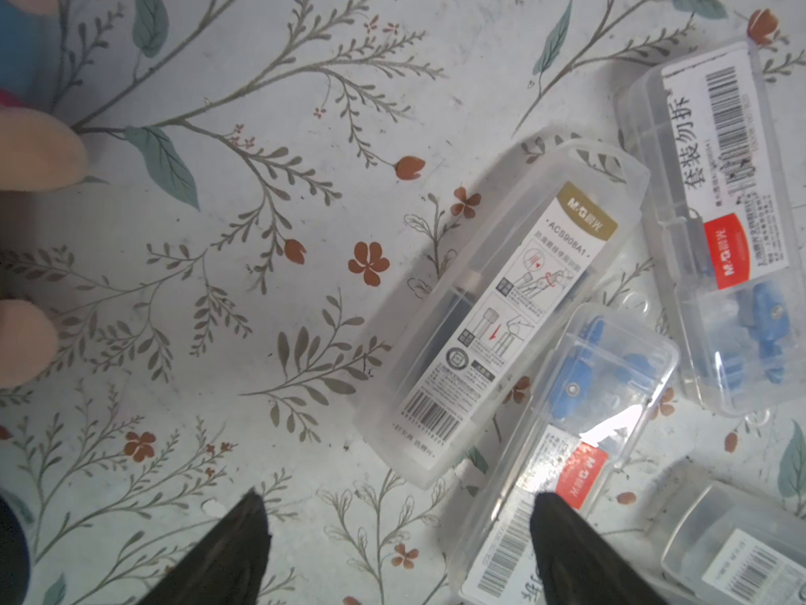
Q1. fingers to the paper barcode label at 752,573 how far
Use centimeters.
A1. 14.8cm.

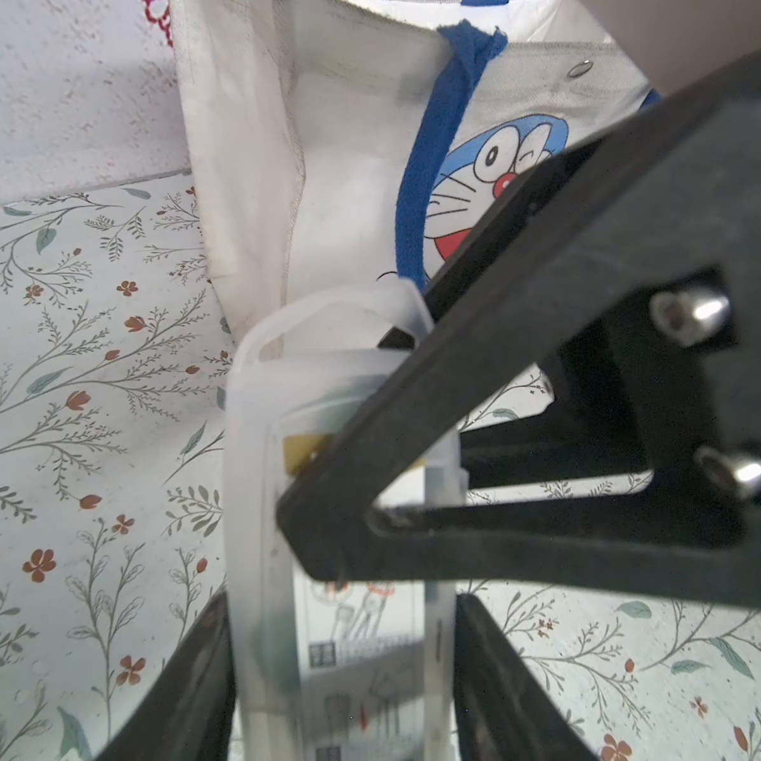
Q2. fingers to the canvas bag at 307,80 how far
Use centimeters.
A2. 17.5cm.

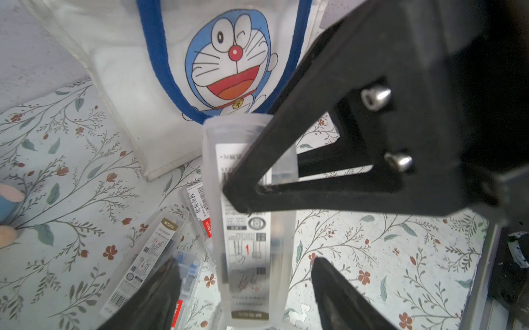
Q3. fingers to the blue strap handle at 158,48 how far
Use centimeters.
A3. 14.9cm.

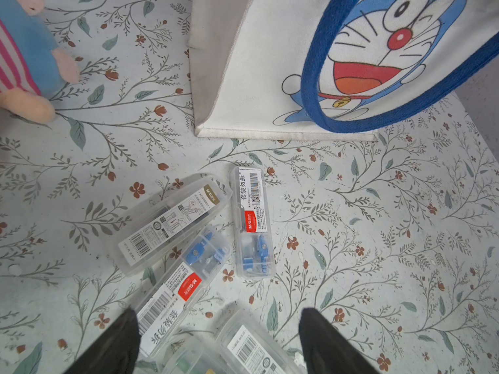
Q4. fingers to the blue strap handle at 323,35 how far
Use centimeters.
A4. 18.3cm.

